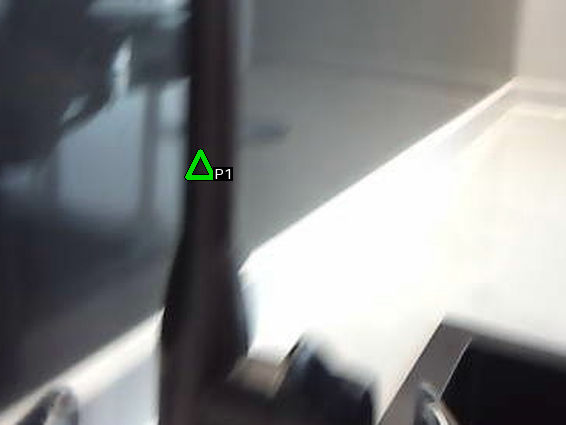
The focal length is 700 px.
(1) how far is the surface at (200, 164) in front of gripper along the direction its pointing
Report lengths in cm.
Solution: Along where the gripper points, the separation between its tips and the surface at (200, 164) is 17.4 centimetres.
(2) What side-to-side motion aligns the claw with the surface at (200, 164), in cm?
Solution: To be in line with the surface at (200, 164), the fingertips should slide 3.7 centimetres left.
